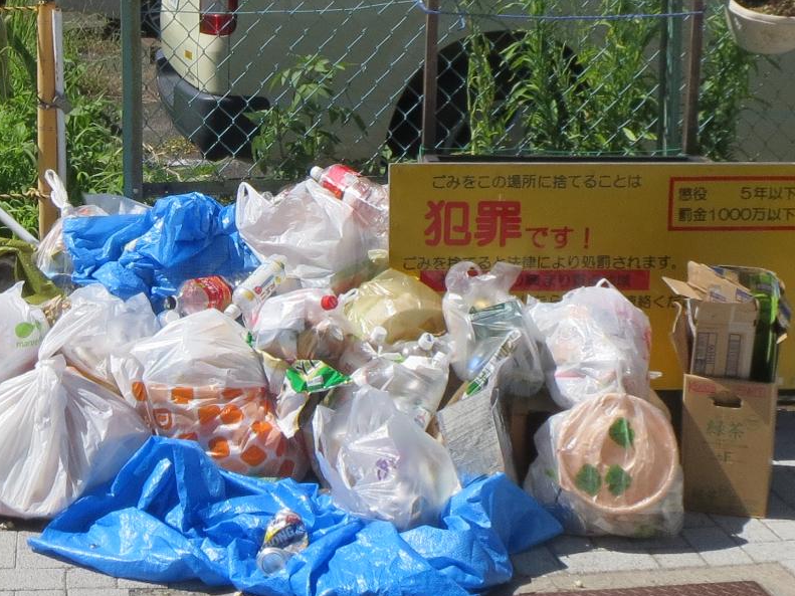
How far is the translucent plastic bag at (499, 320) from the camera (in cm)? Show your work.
Endpoints: (495, 262), (514, 395)
Actual size ≈ 37.8 cm
Apparent size = √((514 - 495)² + (395 - 262)²) = 134 px
Focal length ≈ 1560 px
Depth = focal length × actual size / apparent size = 1560 × 37.8 / 134 = 440.1 cm
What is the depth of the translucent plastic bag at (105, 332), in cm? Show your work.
Endpoints: (142, 293), (91, 379)
Actual size ≈ 28.5 cm
Apparent size = √((142 - 91)² + (379 - 293)²) = 100 px
Depth = focal length × actual size / apparent size = 1560 × 28.5 / 100 = 444.6 cm
